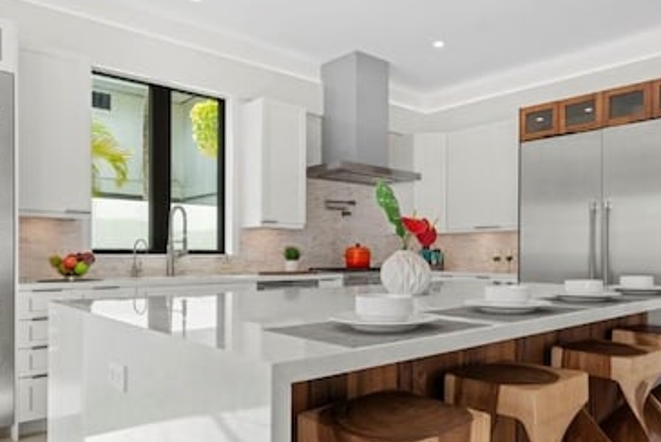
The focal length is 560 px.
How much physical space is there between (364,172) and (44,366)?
302 cm

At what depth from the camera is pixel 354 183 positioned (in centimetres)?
589

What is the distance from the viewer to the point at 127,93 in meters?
4.69

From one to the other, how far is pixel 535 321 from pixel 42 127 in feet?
11.4

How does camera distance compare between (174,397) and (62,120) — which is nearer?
(174,397)

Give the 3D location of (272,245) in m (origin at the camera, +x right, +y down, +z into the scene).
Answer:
(-0.51, 0.24, 5.25)

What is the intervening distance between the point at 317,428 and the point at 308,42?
4382 mm

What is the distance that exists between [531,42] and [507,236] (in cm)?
200

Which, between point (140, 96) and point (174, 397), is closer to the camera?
point (174, 397)

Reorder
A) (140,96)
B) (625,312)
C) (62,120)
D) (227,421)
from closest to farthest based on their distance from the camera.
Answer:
(227,421) → (625,312) → (62,120) → (140,96)

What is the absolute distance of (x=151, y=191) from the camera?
4.75m

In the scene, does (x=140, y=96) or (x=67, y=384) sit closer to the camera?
(x=67, y=384)

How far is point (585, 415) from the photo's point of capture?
1.80m

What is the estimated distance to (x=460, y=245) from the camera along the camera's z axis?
20.7ft

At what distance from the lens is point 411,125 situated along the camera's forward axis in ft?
21.1

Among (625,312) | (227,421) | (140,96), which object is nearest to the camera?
(227,421)

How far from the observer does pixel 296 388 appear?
1274 mm

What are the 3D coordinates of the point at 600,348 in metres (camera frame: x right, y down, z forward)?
(0.99, 0.47, 1.95)

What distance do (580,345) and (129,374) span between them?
1.55 meters

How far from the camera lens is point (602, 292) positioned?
2.10 metres

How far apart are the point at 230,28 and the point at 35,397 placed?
3.09m

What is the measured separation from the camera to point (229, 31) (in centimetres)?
493

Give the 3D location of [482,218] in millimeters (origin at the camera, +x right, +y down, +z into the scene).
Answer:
(1568, -23, 5649)
